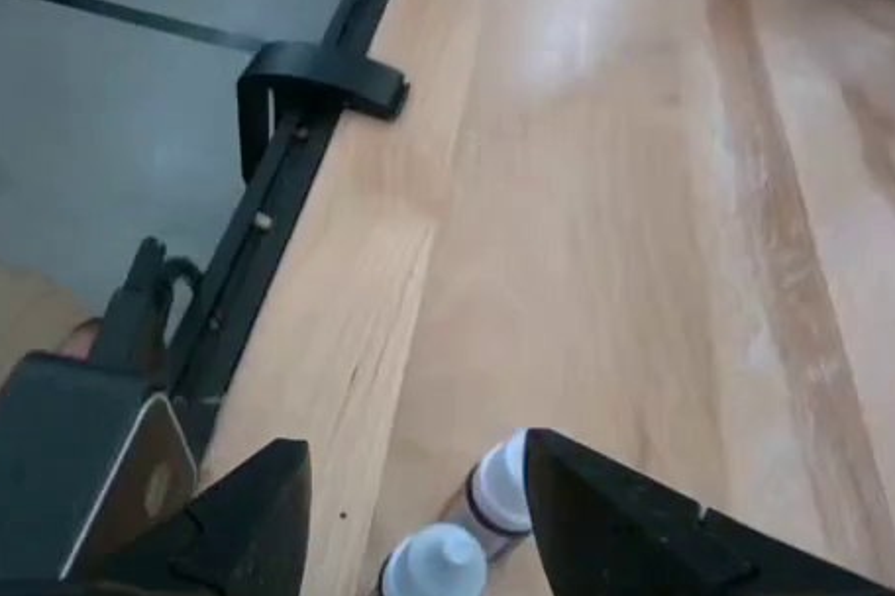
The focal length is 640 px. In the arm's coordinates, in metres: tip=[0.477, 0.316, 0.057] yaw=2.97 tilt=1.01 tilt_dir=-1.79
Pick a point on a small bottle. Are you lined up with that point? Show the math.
Small bottle: at (430, 579)
Spot straight below the gripper: (386, 556)
Gap right in the image: about 0.002 m
Gap up in the image: about -0.017 m
Image right, in the arm's axes = (cos(yaw), sin(yaw)) = (cos(2.97), sin(2.97)) = (-0.985, 0.171)
Image up, in the arm's axes = (-sin(yaw), cos(yaw)) = (-0.171, -0.985)
Move = gap right * image right + gap up * image up = 0.002 * (-0.985, 0.171) + (-0.017) * (-0.171, -0.985) = (0.001, 0.017) m
Target = tip + move = (0.477, 0.316) + (0.001, 0.017) = (0.478, 0.333) m
Distance to move = sqrt(0.001^2 + 0.017^2) = 0.017 m
Lined up (within 0.02 m)? 0.017 < 0.02, so yes
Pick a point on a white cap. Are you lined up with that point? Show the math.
White cap: at (501, 500)
Spot straight below the gripper: (386, 556)
Gap right in the image: about 0.019 m
Gap up in the image: about 0.001 m
Image right, in the arm's axes = (cos(yaw), sin(yaw)) = (cos(2.97), sin(2.97)) = (-0.985, 0.171)
Image up, in the arm's axes = (-sin(yaw), cos(yaw)) = (-0.171, -0.985)
Move = gap right * image right + gap up * image up = 0.019 * (-0.985, 0.171) + 0.001 * (-0.171, -0.985) = (-0.019, 0.002) m
Target = tip + move = (0.477, 0.316) + (-0.019, 0.002) = (0.458, 0.318) m
Distance to move = sqrt((-0.019)^2 + 0.002^2) = 0.019 m
Lined up (within 0.02 m)? 0.019 < 0.02, so yes
